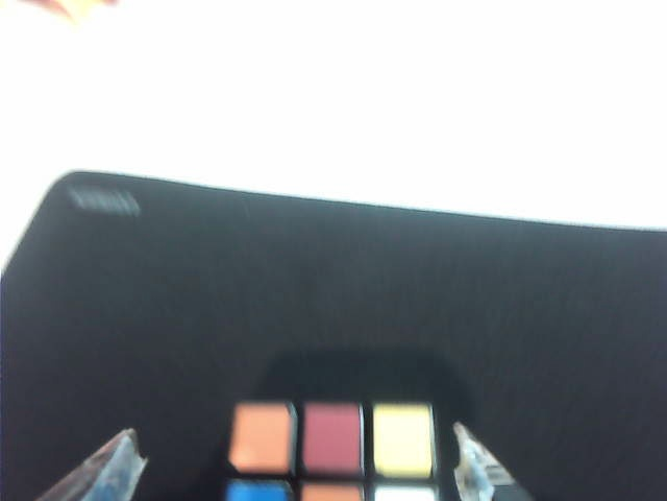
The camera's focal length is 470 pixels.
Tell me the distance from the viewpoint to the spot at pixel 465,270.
I'd say 0.21m.
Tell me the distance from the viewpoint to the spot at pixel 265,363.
I'd say 0.20m.
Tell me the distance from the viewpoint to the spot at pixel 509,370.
I'd say 0.19m.
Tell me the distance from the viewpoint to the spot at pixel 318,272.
I'd say 0.22m.
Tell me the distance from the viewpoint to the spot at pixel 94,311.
I'd say 0.22m.
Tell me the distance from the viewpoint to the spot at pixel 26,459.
I'd say 0.19m.
